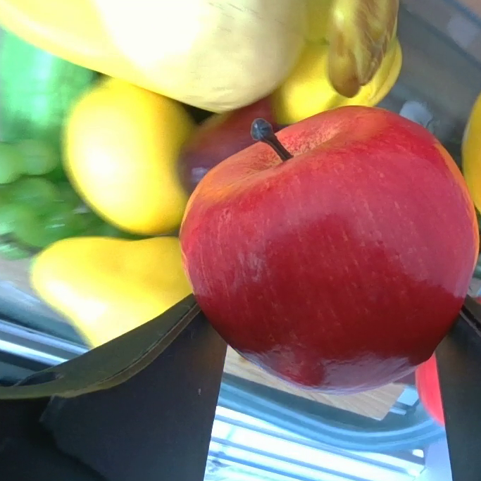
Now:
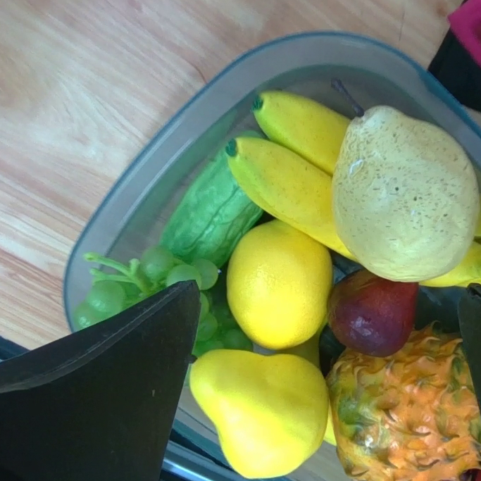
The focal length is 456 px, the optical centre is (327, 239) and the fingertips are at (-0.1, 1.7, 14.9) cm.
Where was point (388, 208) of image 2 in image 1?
out of view
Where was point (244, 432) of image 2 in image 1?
[97, 323]
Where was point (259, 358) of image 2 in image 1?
[117, 244]
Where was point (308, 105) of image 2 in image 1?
out of view
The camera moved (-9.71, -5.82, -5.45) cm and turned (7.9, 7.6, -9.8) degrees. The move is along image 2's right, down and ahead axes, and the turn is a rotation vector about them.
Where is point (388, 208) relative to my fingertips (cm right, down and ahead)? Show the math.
Match in image 1: out of view, so can't triangulate
Depth by eye ≈ 20.0 cm
Right of the camera = (x - centre x) * depth / focal length = (388 - 327) * 20.0 / 456 = 2.7 cm
Down from the camera = (y - centre y) * depth / focal length = (208 - 239) * 20.0 / 456 = -1.4 cm
Offset = (right, down, depth) - fingertips = (2.7, -1.4, 20.0) - (-0.1, 1.7, 14.9) = (2.8, -3.1, 5.1) cm
Between the fingers? no
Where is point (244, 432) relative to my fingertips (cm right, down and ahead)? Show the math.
Match in image 1: (97, 323)
Lens distortion: small
Corrected for the turn = (97, 323) rotated by (-7.9, -7.6, 9.8) degrees = (-12, 349)
Parallax in x = -12 - 244 = -256 px
Pixels from centre = -12 - 327 = -339 px
Depth = (focal length * move right - pixels from centre * move ahead) / parallax = (456 * (-9.71) - (-339) * (-5.45)) / (-256) = (-4427.76 - 1847.55) / (-256) = -6275.31 / (-256) = 24.5 cm
Right of the camera = (x - centre x) * depth / focal length = (244 - 327) * 24.5 / 456 = -4.5 cm
Down from the camera = (y - centre y) * depth / focal length = (432 - 239) * 24.5 / 456 = 10.4 cm
Offset = (right, down, depth) - fingertips = (-4.5, 10.4, 24.5) - (-0.1, 1.7, 14.9) = (-4.4, 8.7, 9.6) cm
Between the fingers? no
